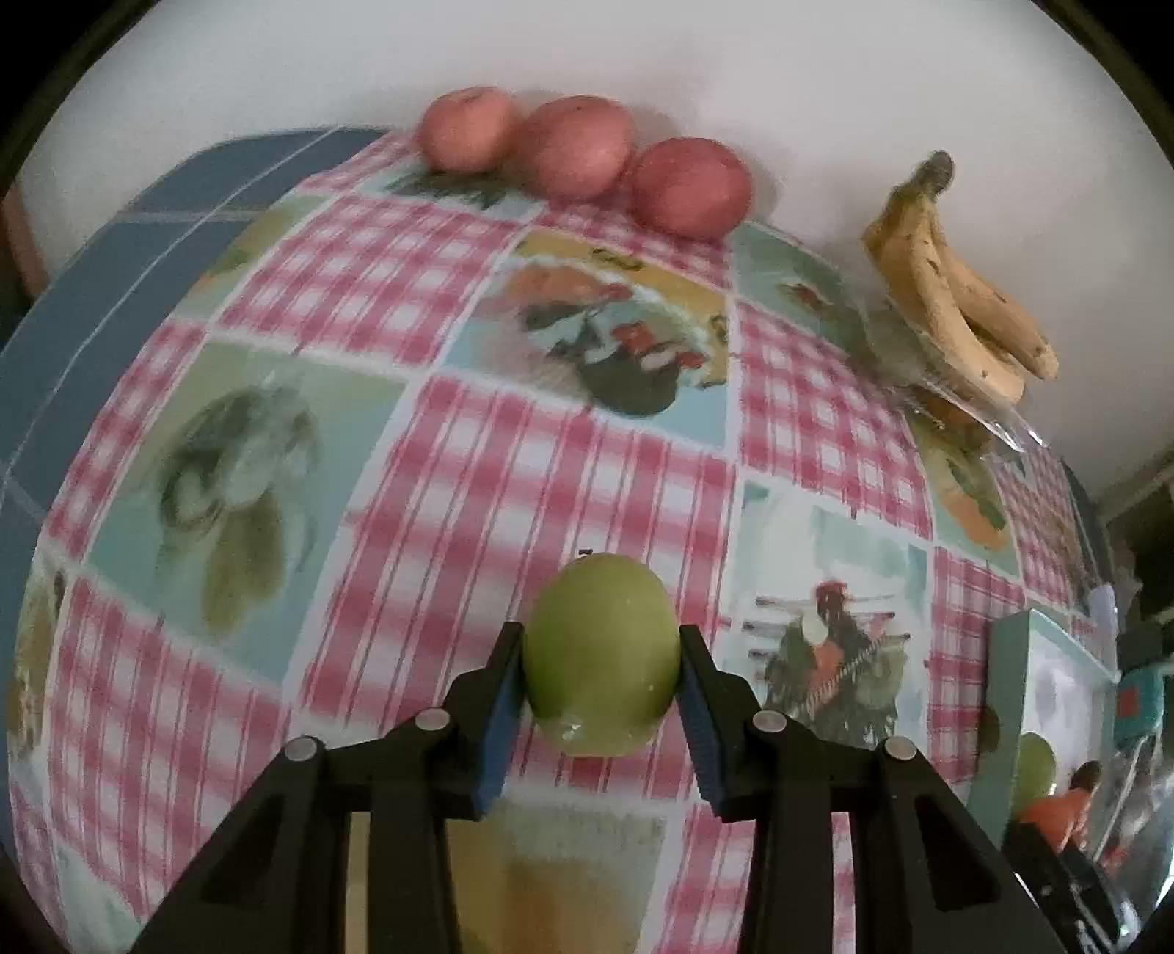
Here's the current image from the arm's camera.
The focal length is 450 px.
The green fruit at pixel (601, 643) width? Reply in plain English.
From the image, the width of the green fruit at pixel (601, 643) is estimated at 35 millimeters.
Please report the distance between the lens and the green fruit at pixel (601, 643). Reply in plain English.
From where the picture was taken, the green fruit at pixel (601, 643) is about 89 millimeters away.
